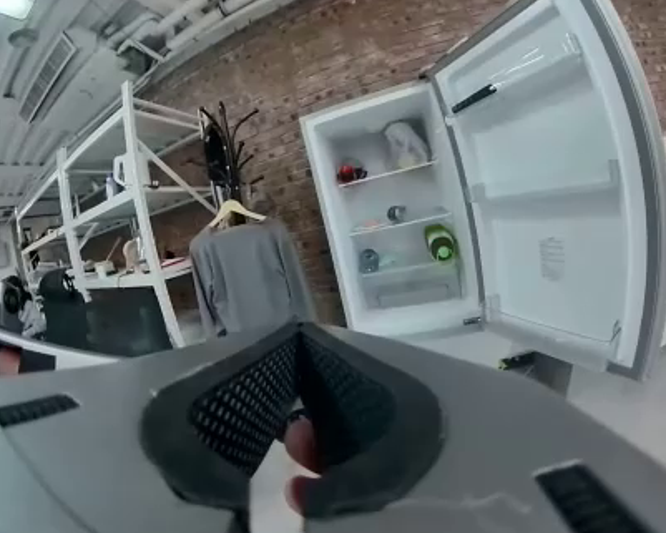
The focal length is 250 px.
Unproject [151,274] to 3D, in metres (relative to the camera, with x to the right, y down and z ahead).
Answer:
(-0.821, 0.073, 0.995)

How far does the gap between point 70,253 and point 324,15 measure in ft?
7.756

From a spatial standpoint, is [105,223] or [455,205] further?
[105,223]

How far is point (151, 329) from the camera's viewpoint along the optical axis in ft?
3.836

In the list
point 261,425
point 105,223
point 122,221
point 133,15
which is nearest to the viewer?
point 261,425

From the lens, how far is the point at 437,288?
0.976m

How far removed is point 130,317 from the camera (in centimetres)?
121.6

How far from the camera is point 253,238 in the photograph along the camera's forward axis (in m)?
1.020

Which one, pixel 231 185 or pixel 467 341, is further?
pixel 231 185

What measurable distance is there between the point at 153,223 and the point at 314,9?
79.09 inches

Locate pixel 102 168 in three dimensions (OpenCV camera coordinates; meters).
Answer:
(-1.778, -0.671, 1.358)

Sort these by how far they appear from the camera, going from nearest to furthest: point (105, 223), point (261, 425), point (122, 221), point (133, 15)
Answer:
point (261, 425)
point (133, 15)
point (105, 223)
point (122, 221)

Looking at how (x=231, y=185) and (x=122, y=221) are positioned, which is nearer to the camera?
(x=231, y=185)

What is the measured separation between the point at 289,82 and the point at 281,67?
129 mm

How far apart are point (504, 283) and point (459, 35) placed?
4.279 feet

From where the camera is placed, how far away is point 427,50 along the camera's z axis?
1011 millimetres

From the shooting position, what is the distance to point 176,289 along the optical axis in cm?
185.9

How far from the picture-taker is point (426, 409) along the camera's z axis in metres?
0.057

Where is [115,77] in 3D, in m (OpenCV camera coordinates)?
(-1.726, -1.426, 1.175)

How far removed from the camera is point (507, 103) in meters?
0.429

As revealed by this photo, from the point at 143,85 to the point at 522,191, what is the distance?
102.56 inches

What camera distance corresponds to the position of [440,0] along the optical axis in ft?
2.886

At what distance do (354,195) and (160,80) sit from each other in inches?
76.31
